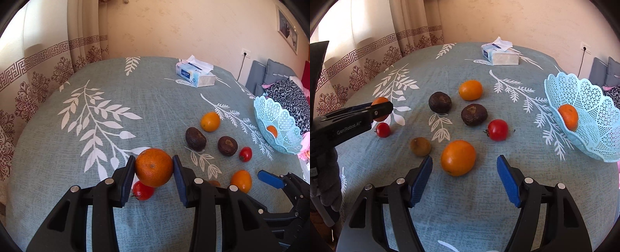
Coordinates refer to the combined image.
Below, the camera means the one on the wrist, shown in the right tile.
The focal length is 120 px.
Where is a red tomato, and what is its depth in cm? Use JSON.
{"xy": [497, 129], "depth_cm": 14.5}
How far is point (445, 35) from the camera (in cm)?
91.3
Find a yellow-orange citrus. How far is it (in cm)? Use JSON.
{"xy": [458, 157], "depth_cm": 11.8}
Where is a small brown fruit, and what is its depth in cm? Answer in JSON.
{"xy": [420, 146], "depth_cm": 14.2}
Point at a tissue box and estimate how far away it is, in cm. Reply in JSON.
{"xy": [500, 54], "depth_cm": 29.3}
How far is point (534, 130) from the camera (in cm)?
16.2
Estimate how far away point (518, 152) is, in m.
0.14
